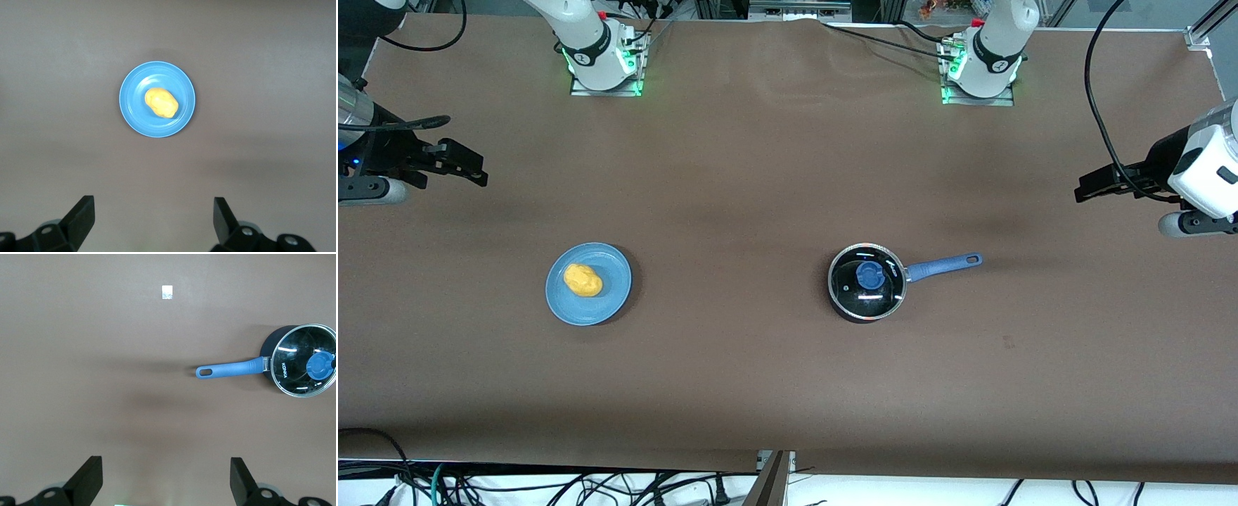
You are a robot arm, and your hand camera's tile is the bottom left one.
Question: by how far is the small white tag located at x=166, y=291 above or below the gripper axis in the wrist cam image
In cm, please. Answer in JSON. Count down as positive.
Answer: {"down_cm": -23.8}

Question: If you want to line up with the small white tag located at x=166, y=291, is it a left or a right move? Answer in JSON.
Answer: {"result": "left"}

Question: Still short of the small white tag located at x=166, y=291 after the jaws advance 15 centimetres straight ahead? Answer in JSON.
Answer: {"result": true}

